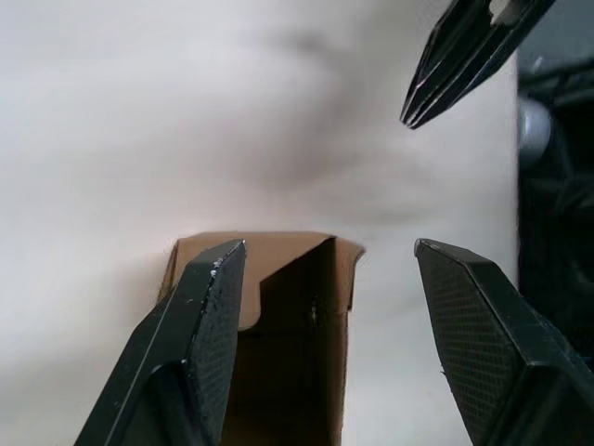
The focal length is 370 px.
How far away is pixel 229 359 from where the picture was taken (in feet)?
0.250

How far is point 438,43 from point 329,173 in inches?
3.12

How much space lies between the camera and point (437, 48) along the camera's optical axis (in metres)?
0.139

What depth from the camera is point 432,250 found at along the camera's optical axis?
0.090 meters

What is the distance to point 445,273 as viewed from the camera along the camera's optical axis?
3.25 inches

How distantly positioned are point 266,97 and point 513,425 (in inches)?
6.75

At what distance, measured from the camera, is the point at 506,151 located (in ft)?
0.752

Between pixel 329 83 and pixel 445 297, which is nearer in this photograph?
pixel 445 297

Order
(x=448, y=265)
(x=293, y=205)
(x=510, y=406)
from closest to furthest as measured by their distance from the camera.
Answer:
(x=510, y=406)
(x=448, y=265)
(x=293, y=205)

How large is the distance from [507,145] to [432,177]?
0.203 feet

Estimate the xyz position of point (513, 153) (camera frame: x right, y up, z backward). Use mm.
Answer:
(138, 44, -231)

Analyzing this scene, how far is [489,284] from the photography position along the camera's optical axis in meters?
0.068

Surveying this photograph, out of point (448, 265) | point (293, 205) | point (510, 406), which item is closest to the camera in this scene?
point (510, 406)

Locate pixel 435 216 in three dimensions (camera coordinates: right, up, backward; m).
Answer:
(0.080, 0.003, -0.210)

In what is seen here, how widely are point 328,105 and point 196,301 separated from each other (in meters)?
0.155

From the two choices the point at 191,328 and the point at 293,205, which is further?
the point at 293,205

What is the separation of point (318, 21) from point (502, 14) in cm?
10.3

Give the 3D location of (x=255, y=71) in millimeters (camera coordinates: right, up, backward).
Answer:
(-22, 79, -189)

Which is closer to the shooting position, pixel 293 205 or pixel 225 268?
pixel 225 268

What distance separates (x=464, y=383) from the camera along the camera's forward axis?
7.2 cm

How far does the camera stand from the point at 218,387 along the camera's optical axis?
6.9 cm

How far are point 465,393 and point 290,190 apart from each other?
0.435 ft

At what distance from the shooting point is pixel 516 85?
9.09 inches
